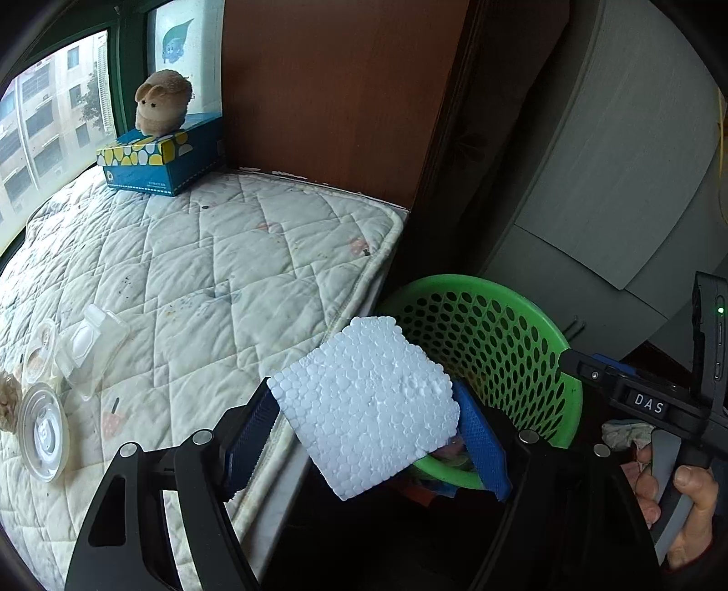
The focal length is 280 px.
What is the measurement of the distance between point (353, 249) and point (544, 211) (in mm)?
444

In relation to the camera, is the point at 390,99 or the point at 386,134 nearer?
the point at 390,99

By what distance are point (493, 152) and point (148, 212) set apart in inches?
25.84

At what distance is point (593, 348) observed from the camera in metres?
0.672

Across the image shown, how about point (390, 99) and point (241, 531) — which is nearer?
point (241, 531)

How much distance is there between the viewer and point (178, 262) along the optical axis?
240mm

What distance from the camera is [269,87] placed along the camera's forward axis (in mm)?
254

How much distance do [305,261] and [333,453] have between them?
20.0 centimetres

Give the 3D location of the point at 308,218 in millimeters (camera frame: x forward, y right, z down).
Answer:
(297, -61, -101)

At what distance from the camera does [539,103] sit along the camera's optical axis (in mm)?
363

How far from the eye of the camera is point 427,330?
410mm

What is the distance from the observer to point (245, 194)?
31.8cm

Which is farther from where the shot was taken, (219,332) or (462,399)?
(219,332)

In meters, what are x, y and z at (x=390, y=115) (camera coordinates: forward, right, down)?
(0.253, 0.030, -0.213)

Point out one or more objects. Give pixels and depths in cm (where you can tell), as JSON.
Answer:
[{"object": "blue tissue box", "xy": [159, 159], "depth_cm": 24.8}, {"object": "crumpled wad", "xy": [7, 400]}, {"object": "small round tub", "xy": [38, 359]}, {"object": "clear plastic lid", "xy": [43, 429]}, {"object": "plush toy", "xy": [161, 102]}, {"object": "clear plastic tray", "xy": [91, 341]}]

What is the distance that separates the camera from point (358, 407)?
0.097 meters

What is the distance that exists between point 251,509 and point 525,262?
66.9cm

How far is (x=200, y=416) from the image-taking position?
16.2 centimetres
